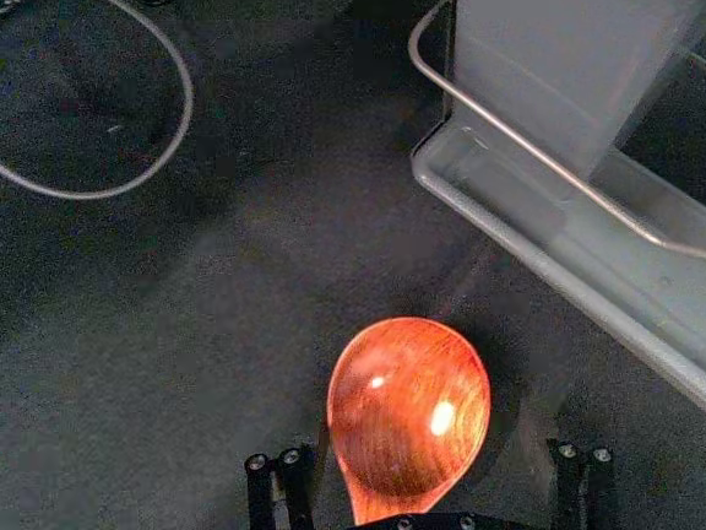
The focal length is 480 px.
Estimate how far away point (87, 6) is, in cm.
28.2
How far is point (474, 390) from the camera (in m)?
0.180
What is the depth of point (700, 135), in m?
0.223
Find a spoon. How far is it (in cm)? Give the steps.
Location: (409, 388)
Edges: (330, 430), (489, 400)
Size in the image = √((489 - 330)² + (430 - 400)²) = 162 px
True size ≈ 6.2 cm
Distance = focal length × true size / size in the image = 480 × 6.2 / 162 = 18.4 cm
